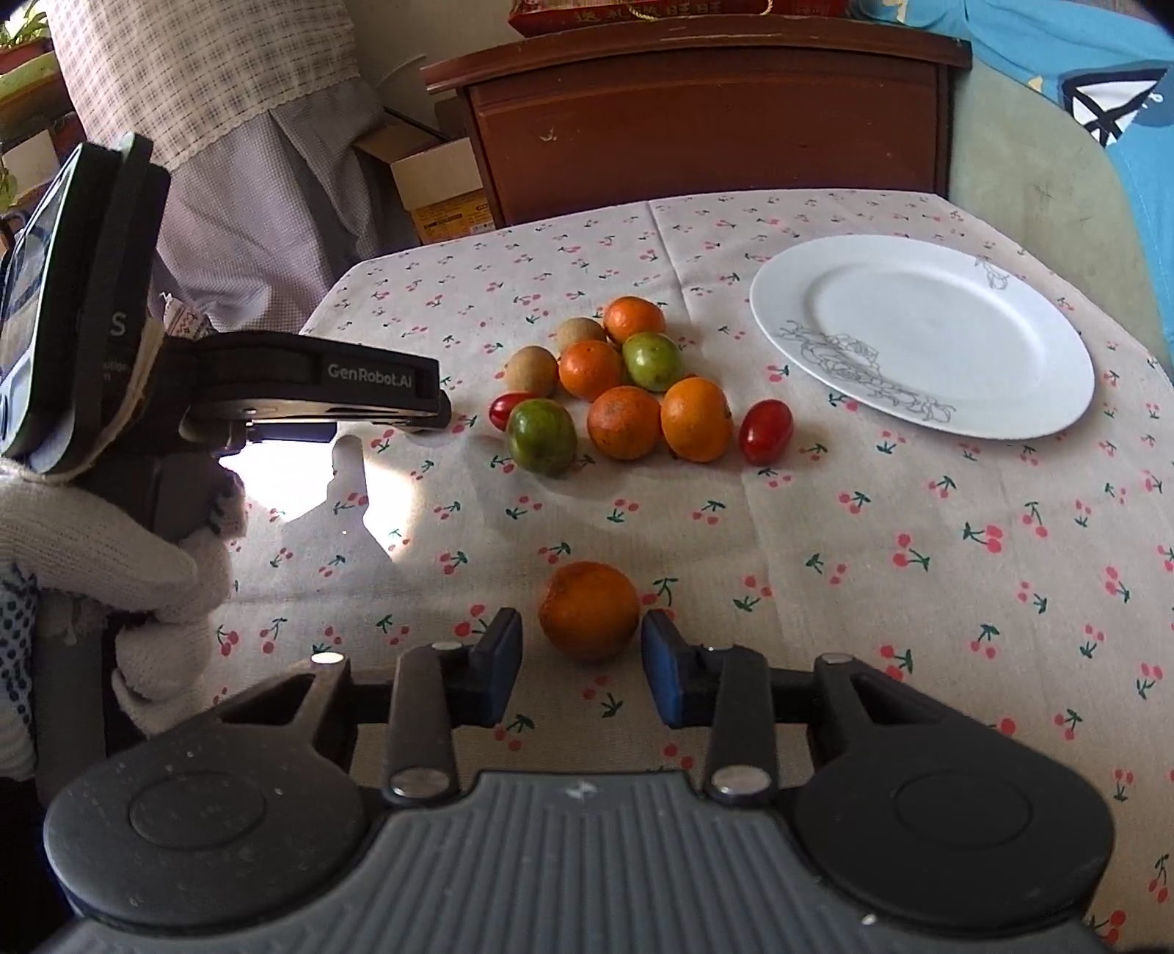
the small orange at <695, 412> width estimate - 2.7 centimetres.
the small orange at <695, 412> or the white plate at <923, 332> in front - The small orange.
